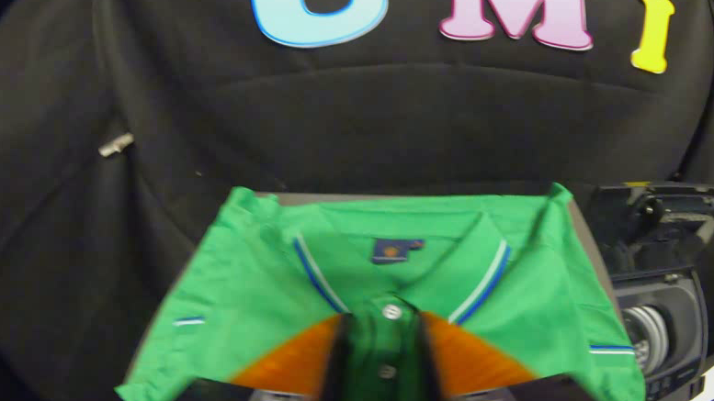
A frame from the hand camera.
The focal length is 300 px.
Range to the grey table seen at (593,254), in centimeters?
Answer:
19.6 centimeters
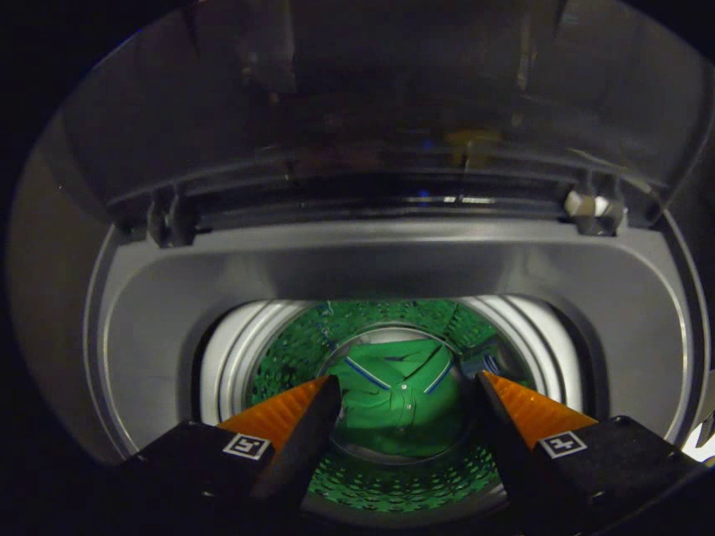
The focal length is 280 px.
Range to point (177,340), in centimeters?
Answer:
16.2 centimeters
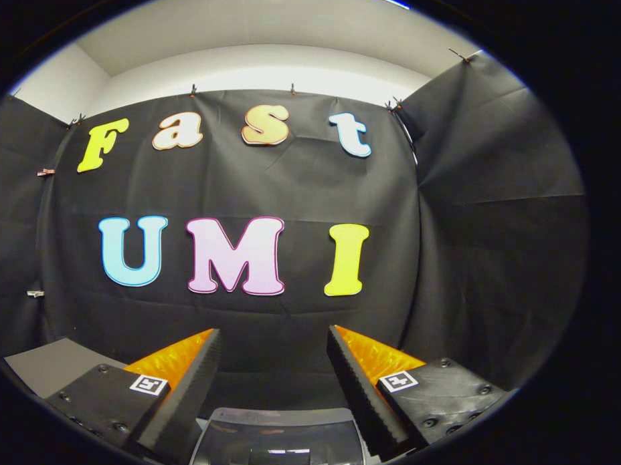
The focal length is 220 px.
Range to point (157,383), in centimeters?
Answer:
4.9 centimeters
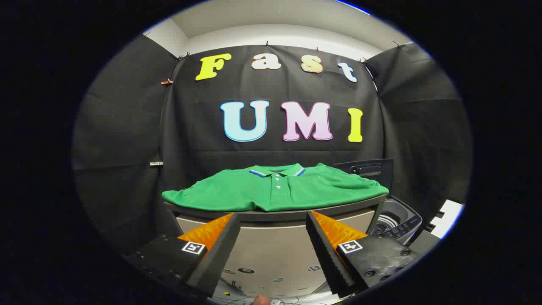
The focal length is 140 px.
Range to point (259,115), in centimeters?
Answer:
86.0 centimeters
